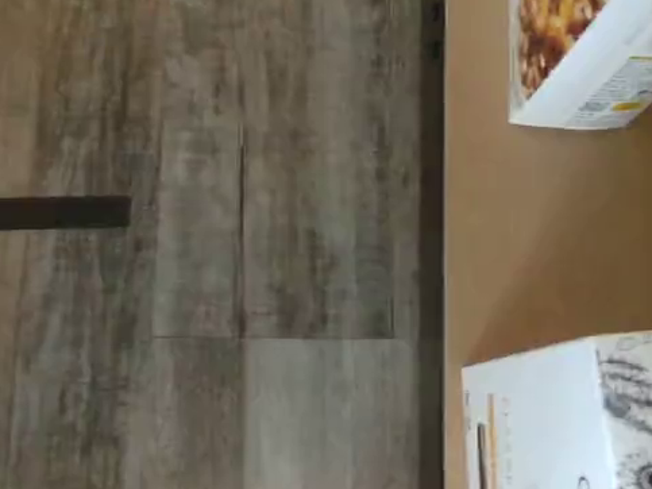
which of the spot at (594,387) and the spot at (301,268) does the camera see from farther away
the spot at (301,268)

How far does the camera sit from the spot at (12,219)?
about 46 cm

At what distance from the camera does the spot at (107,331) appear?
about 45 cm

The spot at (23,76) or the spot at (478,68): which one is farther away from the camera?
the spot at (23,76)

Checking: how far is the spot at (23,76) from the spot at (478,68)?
about 26 cm

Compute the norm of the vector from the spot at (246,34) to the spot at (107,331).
about 19 cm

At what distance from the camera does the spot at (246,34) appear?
about 49 cm

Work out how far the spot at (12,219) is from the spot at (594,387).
about 36 cm

